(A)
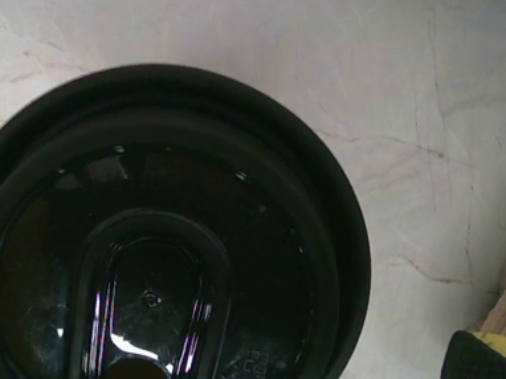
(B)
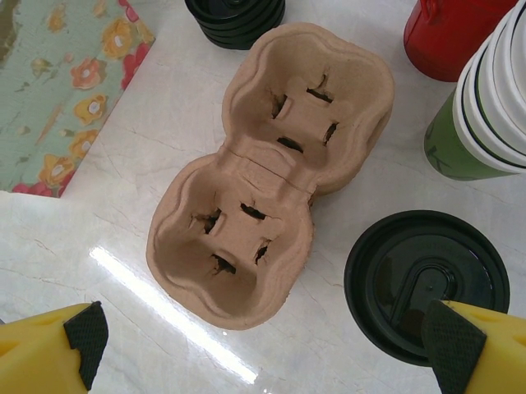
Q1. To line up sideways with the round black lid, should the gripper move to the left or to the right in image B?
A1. right

